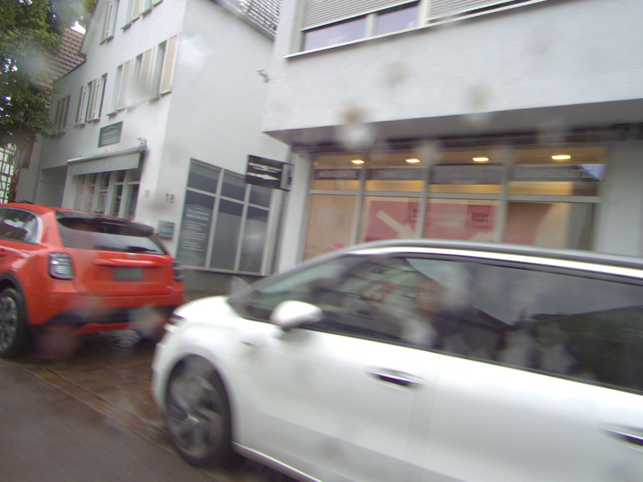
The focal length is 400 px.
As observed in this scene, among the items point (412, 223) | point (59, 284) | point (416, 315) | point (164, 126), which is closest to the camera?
point (416, 315)

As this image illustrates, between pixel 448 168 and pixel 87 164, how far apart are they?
11.5 meters

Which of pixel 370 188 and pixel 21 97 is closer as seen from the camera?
pixel 370 188

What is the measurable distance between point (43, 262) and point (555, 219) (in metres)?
6.42

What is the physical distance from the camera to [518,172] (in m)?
5.22

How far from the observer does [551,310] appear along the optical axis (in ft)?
5.56

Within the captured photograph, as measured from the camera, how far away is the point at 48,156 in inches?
674

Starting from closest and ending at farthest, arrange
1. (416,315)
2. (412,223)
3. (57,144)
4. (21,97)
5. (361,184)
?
(416,315), (361,184), (412,223), (21,97), (57,144)

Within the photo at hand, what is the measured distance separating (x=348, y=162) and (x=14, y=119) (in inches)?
428

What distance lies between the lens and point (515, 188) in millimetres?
6081

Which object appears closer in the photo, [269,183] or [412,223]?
[412,223]

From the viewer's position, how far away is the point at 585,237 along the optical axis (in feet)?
24.5

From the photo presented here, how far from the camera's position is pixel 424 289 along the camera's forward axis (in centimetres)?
207

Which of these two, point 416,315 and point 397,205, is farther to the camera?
point 397,205

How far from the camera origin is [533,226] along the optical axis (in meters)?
5.88

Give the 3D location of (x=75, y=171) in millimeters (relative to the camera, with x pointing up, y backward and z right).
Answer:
(2165, -13511, -7984)

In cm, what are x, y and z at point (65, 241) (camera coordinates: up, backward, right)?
(0, -415, -256)

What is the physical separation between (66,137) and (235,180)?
27.2 ft

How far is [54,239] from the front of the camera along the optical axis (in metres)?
4.19

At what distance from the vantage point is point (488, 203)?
6.25 meters

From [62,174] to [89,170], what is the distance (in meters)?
6.71

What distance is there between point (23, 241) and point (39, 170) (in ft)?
55.8

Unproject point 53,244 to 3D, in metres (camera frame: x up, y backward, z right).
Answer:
(-0.04, -4.14, -2.66)
